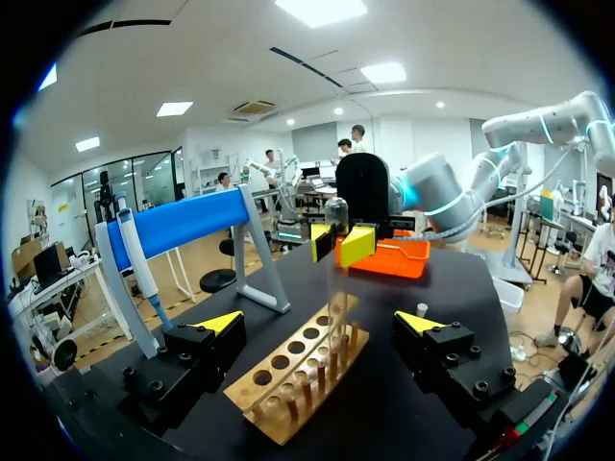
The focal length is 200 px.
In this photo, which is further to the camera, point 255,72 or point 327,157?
point 327,157

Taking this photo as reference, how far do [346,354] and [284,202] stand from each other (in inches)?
114.59

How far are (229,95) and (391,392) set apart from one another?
3969 millimetres

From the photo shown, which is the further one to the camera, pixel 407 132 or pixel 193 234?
pixel 407 132

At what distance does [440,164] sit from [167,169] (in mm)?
6233

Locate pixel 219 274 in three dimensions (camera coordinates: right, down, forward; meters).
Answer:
(-0.760, 0.262, 1.440)

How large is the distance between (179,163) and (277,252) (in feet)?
13.986

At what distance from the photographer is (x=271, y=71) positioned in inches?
82.49

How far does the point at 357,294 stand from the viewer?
1.540 ft

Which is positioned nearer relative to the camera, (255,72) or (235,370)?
(235,370)

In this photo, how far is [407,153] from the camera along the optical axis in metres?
4.364

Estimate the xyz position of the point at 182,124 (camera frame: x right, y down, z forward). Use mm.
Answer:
(-3009, -2581, 3238)

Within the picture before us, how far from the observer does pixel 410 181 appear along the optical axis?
336 mm

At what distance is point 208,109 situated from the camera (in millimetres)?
2936

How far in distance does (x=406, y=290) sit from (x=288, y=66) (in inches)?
119.16

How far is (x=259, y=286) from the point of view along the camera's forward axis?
527 millimetres

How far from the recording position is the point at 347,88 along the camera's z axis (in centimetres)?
298.4

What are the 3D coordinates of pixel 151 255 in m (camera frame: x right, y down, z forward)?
(-0.237, 0.022, 0.219)

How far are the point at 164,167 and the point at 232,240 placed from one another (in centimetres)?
493.9

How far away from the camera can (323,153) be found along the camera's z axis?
571.8 centimetres

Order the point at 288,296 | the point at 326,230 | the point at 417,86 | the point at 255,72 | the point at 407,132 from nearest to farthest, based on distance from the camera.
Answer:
the point at 326,230 < the point at 288,296 < the point at 255,72 < the point at 417,86 < the point at 407,132

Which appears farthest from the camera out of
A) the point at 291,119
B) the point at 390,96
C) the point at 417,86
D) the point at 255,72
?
the point at 291,119

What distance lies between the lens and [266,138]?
17.703 ft
